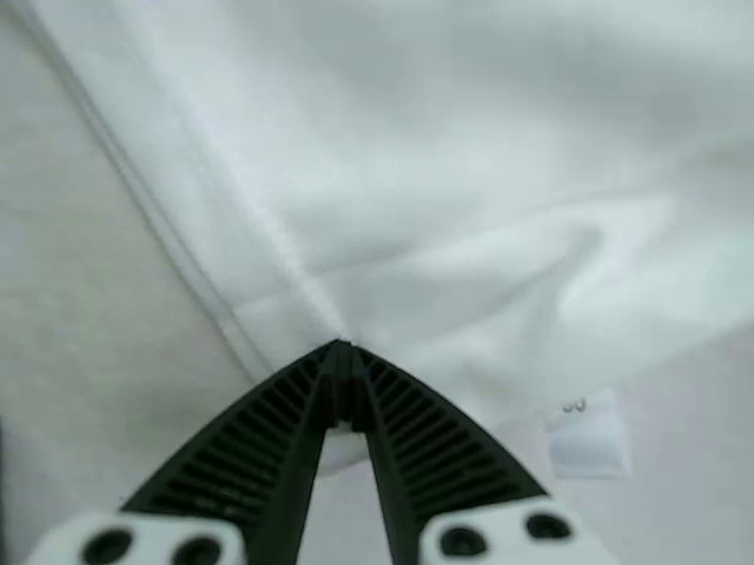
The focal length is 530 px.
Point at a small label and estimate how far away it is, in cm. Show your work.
Location: (583, 431)
Opposite edges: (545, 442), (628, 432)
Apparent span = sqrt((628 - 545)^2 + (442 - 432)^2) = 84 px
Actual span: about 1.9 cm
Distance from the camera = focal length * actual span / apparent span = 530 * 1.9 / 84 = 12.0 cm
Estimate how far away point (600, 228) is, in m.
0.119
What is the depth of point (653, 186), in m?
0.124
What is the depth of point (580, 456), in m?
0.127
